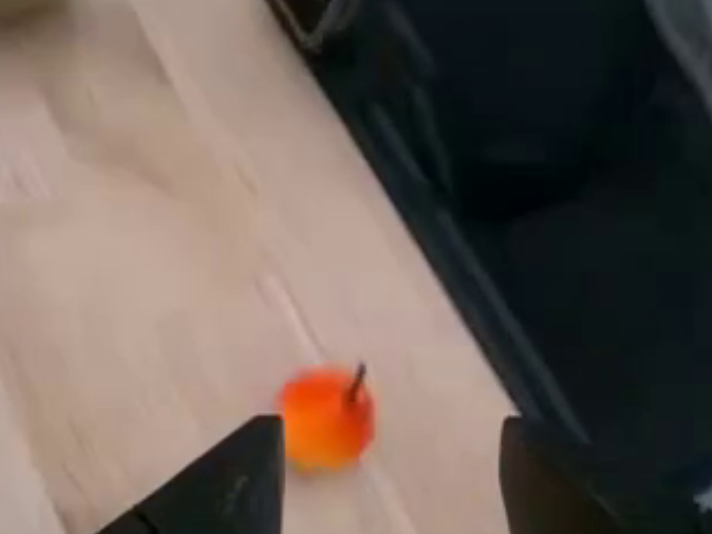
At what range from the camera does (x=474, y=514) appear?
0.235 metres

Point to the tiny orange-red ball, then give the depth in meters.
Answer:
[325,416], 0.216 meters

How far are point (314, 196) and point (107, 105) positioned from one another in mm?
78

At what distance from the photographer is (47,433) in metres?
0.202

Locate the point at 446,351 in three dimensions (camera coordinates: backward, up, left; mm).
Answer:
(-261, -30, -31)

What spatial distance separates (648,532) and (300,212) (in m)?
0.210

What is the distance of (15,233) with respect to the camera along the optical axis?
0.748ft

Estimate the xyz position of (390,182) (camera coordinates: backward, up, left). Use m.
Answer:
(-0.290, 0.032, -0.013)

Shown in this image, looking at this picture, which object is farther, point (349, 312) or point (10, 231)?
point (349, 312)

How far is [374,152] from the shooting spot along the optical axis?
29.4cm

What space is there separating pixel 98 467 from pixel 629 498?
0.537 feet

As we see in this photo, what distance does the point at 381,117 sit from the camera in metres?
0.301

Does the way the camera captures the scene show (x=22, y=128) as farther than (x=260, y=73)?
No

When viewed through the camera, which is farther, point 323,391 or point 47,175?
point 47,175

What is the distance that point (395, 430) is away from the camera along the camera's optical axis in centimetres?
23.9

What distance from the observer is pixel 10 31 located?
0.264 m

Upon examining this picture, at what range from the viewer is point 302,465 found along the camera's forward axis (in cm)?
22.2

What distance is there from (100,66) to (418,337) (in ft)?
0.487
